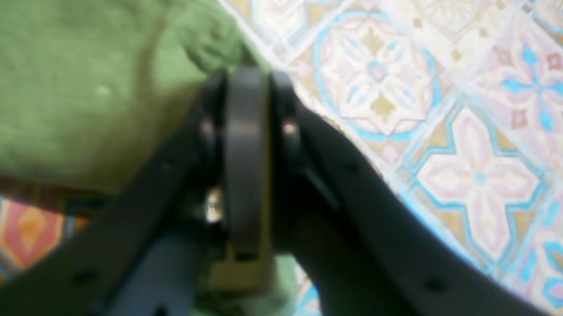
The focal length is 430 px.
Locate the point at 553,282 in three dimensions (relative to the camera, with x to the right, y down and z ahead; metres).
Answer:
(0.159, 0.072, 0.269)

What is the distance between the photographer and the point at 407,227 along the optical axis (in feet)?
0.227

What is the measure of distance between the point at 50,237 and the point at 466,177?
9.04 inches

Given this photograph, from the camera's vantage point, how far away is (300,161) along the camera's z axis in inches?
3.65

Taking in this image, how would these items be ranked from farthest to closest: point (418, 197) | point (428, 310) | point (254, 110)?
point (418, 197) > point (254, 110) > point (428, 310)

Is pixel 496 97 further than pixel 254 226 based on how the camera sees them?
Yes

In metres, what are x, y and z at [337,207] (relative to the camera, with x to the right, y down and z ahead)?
(0.010, 0.008, 0.077)

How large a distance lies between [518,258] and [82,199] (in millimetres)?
244

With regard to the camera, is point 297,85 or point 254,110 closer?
point 254,110

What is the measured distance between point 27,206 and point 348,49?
0.642ft

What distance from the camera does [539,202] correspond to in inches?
11.06

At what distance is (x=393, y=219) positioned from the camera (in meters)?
0.071

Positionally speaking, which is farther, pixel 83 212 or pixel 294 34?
pixel 294 34

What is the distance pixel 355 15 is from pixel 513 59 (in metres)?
0.122

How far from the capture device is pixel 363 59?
267 mm

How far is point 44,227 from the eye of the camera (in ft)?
0.620

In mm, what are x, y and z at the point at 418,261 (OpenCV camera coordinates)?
(19, 14, 63)

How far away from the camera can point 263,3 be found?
0.837 ft

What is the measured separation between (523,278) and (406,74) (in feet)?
0.447

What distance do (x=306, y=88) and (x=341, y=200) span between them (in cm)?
18.0

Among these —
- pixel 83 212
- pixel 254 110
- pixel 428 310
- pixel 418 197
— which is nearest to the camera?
pixel 428 310

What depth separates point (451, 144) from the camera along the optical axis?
0.271 m

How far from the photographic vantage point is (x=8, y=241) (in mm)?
183
